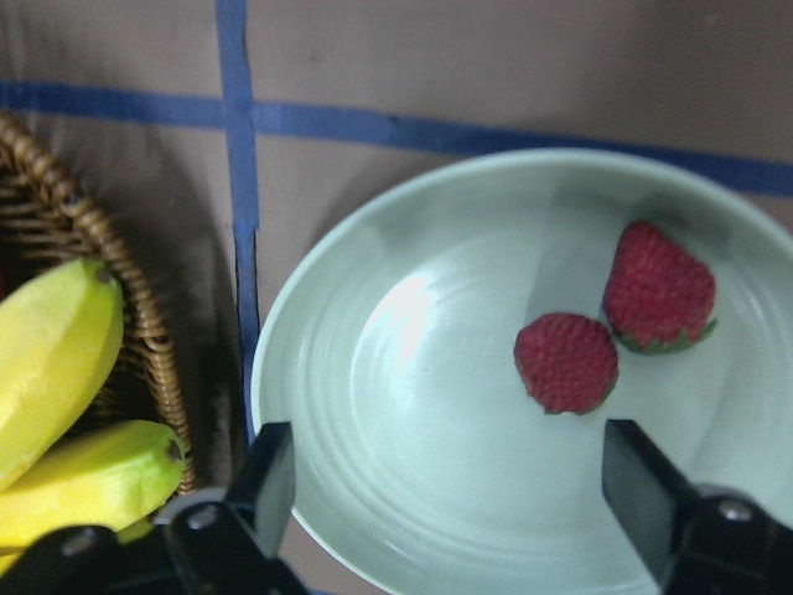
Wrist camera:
Would the fingertips stop short of the blue tape at (345, 124) with the gripper advancing 70 mm?
a. No
b. Yes
Answer: a
What displacement of the pale mint plate at (441, 484), in camera-frame left/right, up/down and forward/back, would make it coincide with the blue tape at (345, 124)?
a. right: 33 mm, then down: 128 mm, then back: 51 mm
b. right: 33 mm, then up: 128 mm, then back: 51 mm
c. left: 33 mm, then down: 128 mm, then back: 51 mm
d. left: 33 mm, then up: 128 mm, then back: 51 mm
Answer: d
